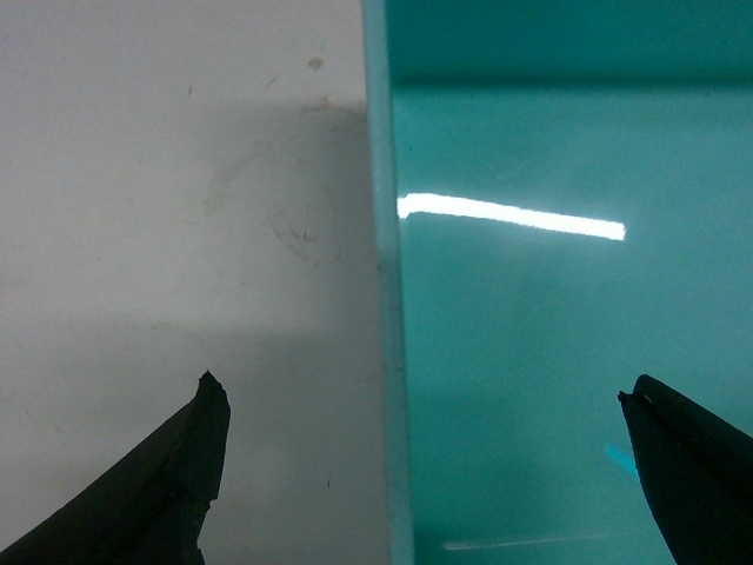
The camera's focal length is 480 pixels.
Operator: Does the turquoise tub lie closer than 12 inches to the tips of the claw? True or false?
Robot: true
